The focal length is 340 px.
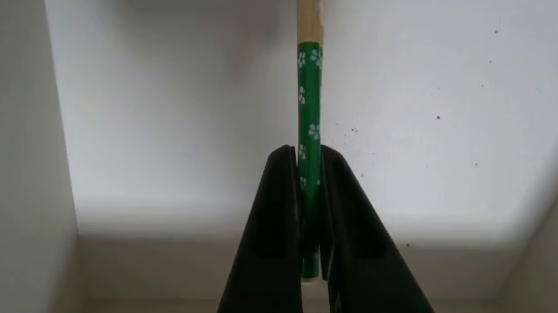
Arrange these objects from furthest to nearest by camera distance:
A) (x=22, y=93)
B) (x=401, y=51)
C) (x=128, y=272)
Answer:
1. (x=128, y=272)
2. (x=401, y=51)
3. (x=22, y=93)

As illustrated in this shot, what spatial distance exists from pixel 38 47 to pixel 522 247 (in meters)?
0.338

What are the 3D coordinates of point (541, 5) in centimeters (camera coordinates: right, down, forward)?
(13.9, -8.0, 17.6)

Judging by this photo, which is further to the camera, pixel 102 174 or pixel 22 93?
pixel 102 174

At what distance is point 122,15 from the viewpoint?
15.7 centimetres

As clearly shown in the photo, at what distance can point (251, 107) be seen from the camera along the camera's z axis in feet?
0.605

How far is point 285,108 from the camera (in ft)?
0.612

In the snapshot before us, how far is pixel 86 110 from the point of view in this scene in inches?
6.89

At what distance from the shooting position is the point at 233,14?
6.39 inches

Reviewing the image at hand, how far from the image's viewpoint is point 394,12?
0.556 ft

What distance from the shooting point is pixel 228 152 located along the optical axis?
19.5 cm

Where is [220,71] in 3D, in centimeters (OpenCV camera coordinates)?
(-3.0, -4.4, 17.4)

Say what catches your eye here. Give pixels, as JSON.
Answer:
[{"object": "chopstick", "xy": [308, 93]}]

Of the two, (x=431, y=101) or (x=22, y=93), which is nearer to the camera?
(x=22, y=93)

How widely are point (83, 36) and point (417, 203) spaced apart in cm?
21.9

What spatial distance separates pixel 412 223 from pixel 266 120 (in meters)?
0.130

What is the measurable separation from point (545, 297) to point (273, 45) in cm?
26.2

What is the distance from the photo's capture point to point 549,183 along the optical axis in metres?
0.229
